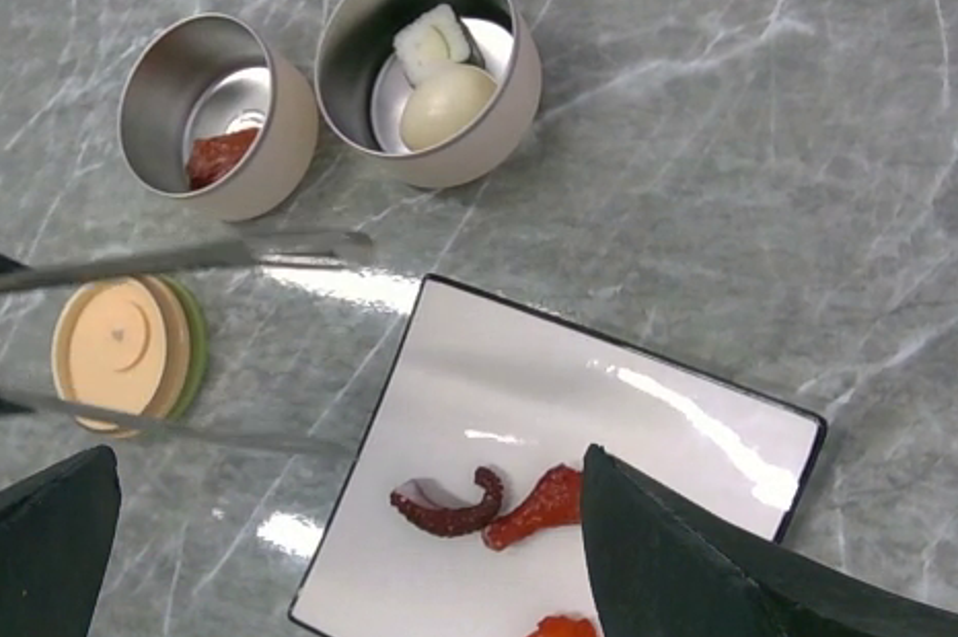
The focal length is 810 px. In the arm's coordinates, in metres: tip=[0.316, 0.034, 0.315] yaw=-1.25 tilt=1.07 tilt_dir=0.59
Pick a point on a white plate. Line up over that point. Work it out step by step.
White plate: pixel (496, 383)
Going straight down, the gripper lands at: (620, 473)
Error right in the picture ≈ -0.061 m
Error up in the picture ≈ 0.048 m
Picture right, in the arm's axes = (cos(yaw), sin(yaw)) = (cos(-1.25), sin(-1.25)) = (0.315, -0.949)
Picture up, in the arm's axes = (-sin(yaw), cos(yaw)) = (0.949, 0.315)
Move = error right × picture right + error up × picture up = -0.061 × (0.315, -0.949) + 0.048 × (0.949, 0.315) = (0.026, 0.073) m
Goal = tip + move = (0.316, 0.034) + (0.026, 0.073) = (0.342, 0.107) m
Distance to move = √(0.026² + 0.073²) = 0.077 m
Lined up already (within 0.02 m)? 0.077 ≥ 0.02, so no
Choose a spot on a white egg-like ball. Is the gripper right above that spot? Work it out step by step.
White egg-like ball: pixel (455, 93)
Going straight down, the gripper lands at: (620, 473)
Error right in the picture ≈ -0.072 m
Error up in the picture ≈ 0.203 m
Picture right, in the arm's axes = (cos(yaw), sin(yaw)) = (cos(-1.25), sin(-1.25)) = (0.315, -0.949)
Picture up, in the arm's axes = (-sin(yaw), cos(yaw)) = (0.949, 0.315)
Move = error right × picture right + error up × picture up = -0.072 × (0.315, -0.949) + 0.203 × (0.949, 0.315) = (0.170, 0.132) m
Goal = tip + move = (0.316, 0.034) + (0.170, 0.132) = (0.486, 0.166) m
Distance to move = √(0.170² + 0.132²) = 0.215 m
Lined up (within 0.02 m)? 0.215 ≥ 0.02, so no
